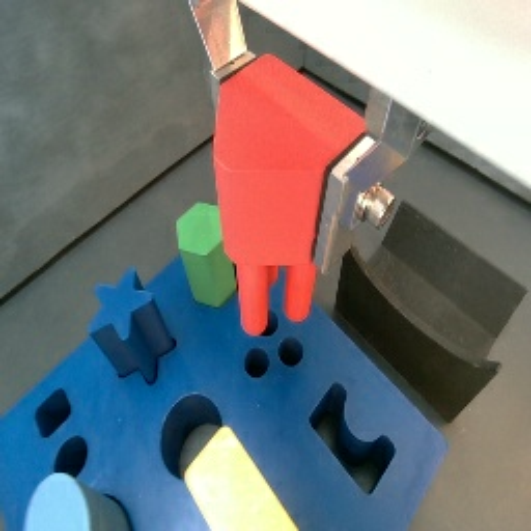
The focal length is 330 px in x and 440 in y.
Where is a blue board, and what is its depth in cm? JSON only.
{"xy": [341, 446], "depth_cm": 24.2}
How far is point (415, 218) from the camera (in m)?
0.32
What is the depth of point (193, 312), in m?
0.27
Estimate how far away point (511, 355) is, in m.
0.28
